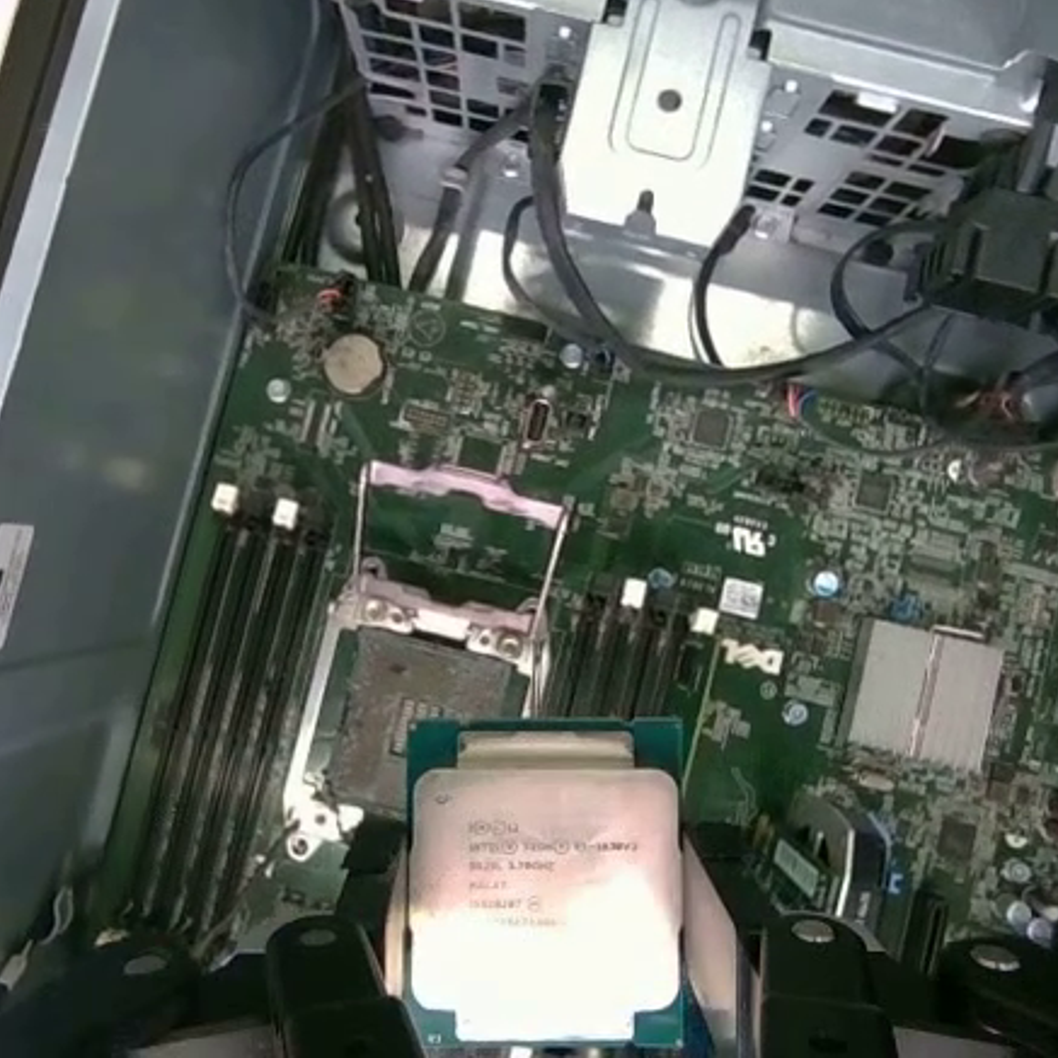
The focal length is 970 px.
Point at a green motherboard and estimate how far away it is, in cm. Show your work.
Pixel: (855, 621)
Edge pixels: (176, 587), (1048, 801)
Size in the image = √((1048 - 176)² + (801 - 587)²) = 898 px
True size ≈ 29.9 cm
Depth = focal length · true size / size in the image = 970 · 29.9 / 898 = 32.3 cm
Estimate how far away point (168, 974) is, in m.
0.102
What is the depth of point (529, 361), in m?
0.328
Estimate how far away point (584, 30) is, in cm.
25.8
